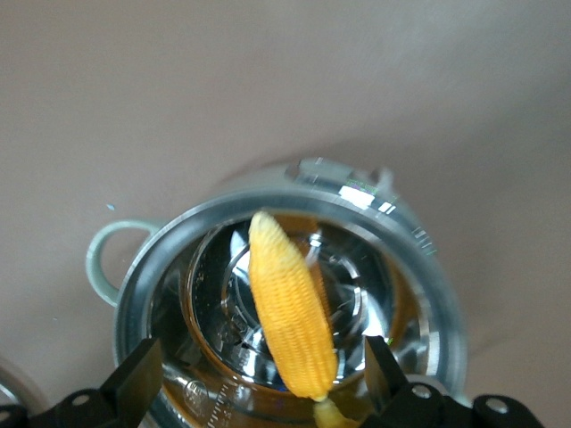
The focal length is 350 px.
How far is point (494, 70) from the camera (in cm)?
28.7
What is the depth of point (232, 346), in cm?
32.0
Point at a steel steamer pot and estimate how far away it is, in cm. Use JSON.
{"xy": [183, 294], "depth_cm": 29.0}
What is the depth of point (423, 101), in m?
0.30
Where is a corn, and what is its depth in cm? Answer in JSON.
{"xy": [292, 316], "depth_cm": 23.4}
